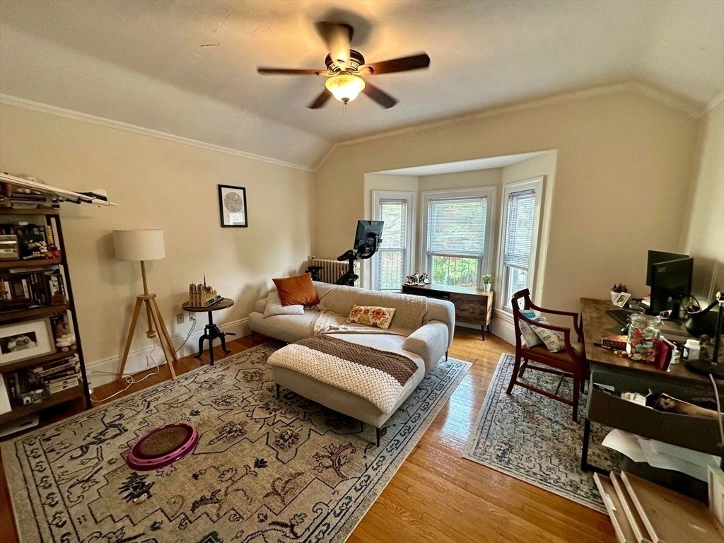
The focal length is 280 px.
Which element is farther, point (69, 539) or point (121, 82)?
point (121, 82)

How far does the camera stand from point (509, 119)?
3.05 metres

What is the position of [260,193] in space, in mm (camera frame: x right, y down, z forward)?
(-1460, -1124, 3971)

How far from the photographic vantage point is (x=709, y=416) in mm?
1322

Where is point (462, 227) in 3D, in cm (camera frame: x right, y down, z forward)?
(155, -68, 425)

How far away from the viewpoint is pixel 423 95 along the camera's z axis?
2.73 metres

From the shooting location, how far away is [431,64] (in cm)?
221

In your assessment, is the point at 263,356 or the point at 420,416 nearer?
the point at 420,416

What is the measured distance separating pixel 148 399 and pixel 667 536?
349cm

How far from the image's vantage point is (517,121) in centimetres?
302

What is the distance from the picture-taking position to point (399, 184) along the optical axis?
14.5ft

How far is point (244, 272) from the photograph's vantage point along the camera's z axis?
3912 millimetres

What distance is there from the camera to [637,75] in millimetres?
2311

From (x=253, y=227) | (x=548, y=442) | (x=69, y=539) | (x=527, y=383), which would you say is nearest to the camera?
(x=69, y=539)

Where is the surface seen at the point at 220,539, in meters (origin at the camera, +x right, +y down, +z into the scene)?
(-0.71, 1.34, 1.38)

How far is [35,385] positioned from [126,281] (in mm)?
1035

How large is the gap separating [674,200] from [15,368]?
5.52 meters

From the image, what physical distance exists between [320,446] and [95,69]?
11.0ft

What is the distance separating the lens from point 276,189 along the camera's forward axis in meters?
4.18

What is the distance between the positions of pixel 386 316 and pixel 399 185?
2353mm

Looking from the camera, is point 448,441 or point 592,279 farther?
point 592,279

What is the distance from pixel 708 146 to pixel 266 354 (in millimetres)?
4543

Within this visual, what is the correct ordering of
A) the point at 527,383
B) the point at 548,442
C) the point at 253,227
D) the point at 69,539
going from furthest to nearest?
the point at 253,227 → the point at 527,383 → the point at 548,442 → the point at 69,539
